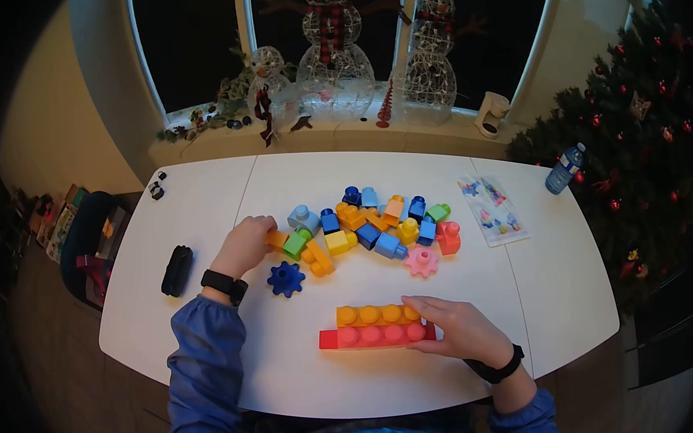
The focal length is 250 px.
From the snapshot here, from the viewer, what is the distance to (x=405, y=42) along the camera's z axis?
1035 mm

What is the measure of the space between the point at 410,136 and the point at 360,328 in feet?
3.875

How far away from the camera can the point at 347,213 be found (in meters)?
0.449

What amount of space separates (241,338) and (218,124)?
1409 millimetres

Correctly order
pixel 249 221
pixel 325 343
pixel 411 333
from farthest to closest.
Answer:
1. pixel 249 221
2. pixel 325 343
3. pixel 411 333

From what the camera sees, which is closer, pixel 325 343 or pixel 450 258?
pixel 325 343

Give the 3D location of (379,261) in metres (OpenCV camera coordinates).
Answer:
(0.061, 0.084, 0.450)

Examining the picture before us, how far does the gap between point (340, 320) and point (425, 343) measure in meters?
0.125

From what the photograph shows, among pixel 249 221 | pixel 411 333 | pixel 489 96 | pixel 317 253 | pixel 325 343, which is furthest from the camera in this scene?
pixel 489 96

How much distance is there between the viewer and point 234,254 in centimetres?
33.2

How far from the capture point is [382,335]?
0.309m

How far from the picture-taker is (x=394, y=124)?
4.168 feet

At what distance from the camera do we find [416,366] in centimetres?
33.7

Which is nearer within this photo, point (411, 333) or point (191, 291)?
point (411, 333)

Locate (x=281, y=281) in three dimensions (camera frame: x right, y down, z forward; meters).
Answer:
(-0.114, 0.113, 0.409)

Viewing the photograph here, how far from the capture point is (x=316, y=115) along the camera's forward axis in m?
1.315

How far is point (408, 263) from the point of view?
0.440 metres

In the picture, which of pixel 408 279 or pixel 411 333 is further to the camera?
pixel 408 279

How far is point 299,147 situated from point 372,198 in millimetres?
922

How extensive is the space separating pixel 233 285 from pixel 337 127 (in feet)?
3.760

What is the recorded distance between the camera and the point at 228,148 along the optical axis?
127.2cm

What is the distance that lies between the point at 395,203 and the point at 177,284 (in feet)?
1.521

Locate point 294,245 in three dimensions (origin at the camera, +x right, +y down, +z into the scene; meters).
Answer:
(-0.095, 0.051, 0.436)
